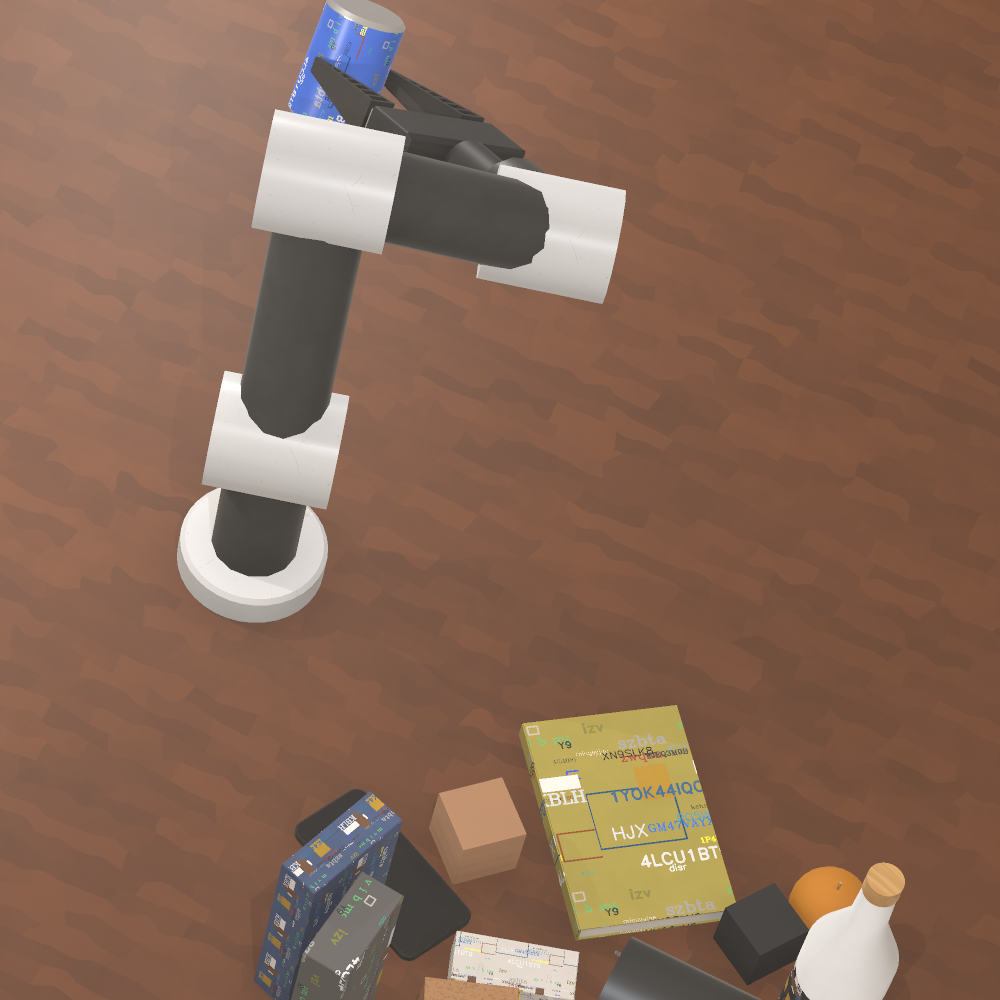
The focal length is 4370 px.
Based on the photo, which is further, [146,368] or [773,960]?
[146,368]

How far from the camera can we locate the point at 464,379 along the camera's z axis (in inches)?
156.21

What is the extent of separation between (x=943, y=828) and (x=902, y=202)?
695 mm

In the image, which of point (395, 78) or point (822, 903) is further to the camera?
point (395, 78)

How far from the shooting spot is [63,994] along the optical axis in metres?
3.543

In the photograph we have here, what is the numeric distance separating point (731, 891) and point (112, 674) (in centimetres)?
55.8

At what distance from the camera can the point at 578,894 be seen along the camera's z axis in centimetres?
365.4

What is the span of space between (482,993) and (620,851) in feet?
0.755

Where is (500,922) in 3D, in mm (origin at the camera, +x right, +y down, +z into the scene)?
(0, 353, 3648)

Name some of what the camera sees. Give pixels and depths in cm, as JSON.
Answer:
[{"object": "box", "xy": [514, 966], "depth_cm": 358.8}, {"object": "cube", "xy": [477, 830], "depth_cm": 362.8}]

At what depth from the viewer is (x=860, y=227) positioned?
414.8 centimetres

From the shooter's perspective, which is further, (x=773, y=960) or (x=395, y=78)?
(x=395, y=78)

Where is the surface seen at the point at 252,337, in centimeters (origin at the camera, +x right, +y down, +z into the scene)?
(-20.3, -13.3, 358.7)

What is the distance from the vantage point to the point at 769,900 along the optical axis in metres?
3.642

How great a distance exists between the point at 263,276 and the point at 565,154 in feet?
2.143

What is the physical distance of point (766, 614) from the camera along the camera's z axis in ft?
12.705

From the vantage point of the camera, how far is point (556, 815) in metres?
3.695

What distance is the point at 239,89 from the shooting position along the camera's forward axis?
4.121 m
